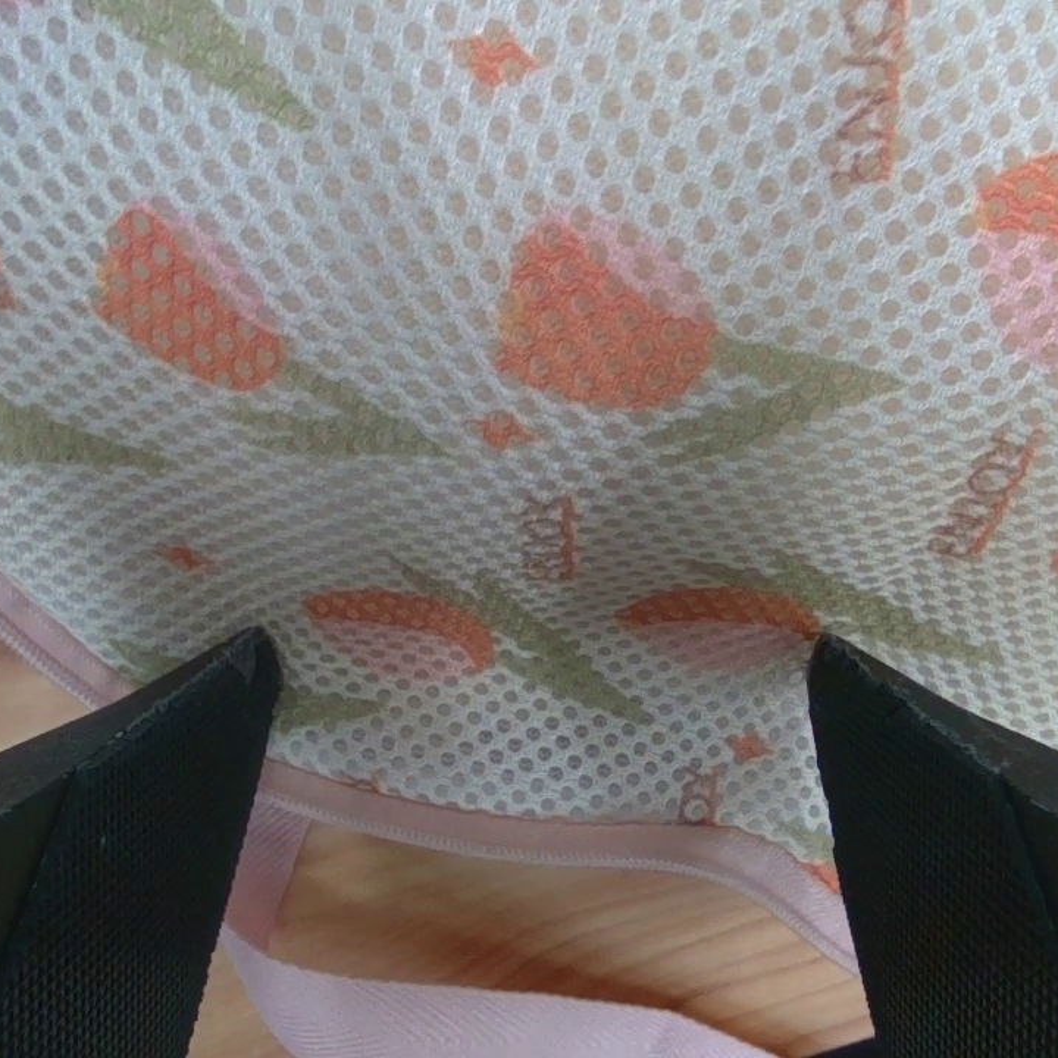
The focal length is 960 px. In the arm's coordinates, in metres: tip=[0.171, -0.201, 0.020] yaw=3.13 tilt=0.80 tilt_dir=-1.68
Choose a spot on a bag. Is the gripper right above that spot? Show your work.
Bag: at (547, 350)
Going straight down, the gripper lands at: (538, 660)
Error right in the image ≈ -0.001 m
Error up in the image ≈ 0.045 m
Image right, in the arm's axes = (cos(yaw), sin(yaw)) = (cos(3.13), sin(3.13)) = (-1.000, 0.012)
Image up, in the arm's axes = (-sin(yaw), cos(yaw)) = (-0.012, -1.000)
Move = error right · image right + error up · image up = -0.001 · (-1.000, 0.012) + 0.045 · (-0.012, -1.000) = (0.000, -0.045) m
Target = tip + move = (0.171, -0.201) + (0.000, -0.045) = (0.171, -0.246) m
Length of the move = √(0.000² + (-0.045)²) = 0.045 m
Lined up (within 0.02 m)? 0.045 ≥ 0.02, so no
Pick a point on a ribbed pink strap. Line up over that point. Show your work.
Ribbed pink strap: at (331, 1016)
Going straight down, the gripper lands at: (538, 660)
Error right in the image ≈ -0.034 m
Error up in the image ≈ -0.067 m
Image right, in the arm's axes = (cos(yaw), sin(yaw)) = (cos(3.13), sin(3.13)) = (-1.000, 0.012)
Image up, in the arm's axes = (-sin(yaw), cos(yaw)) = (-0.012, -1.000)
Move = error right · image right + error up · image up = -0.034 · (-1.000, 0.012) + (-0.067) · (-0.012, -1.000) = (0.035, 0.067) m
Target = tip + move = (0.171, -0.201) + (0.035, 0.067) = (0.206, -0.134) m
Length of the move = √(0.035² + 0.067²) = 0.076 m
Already lined up (within 0.02 m)? 0.076 ≥ 0.02, so no
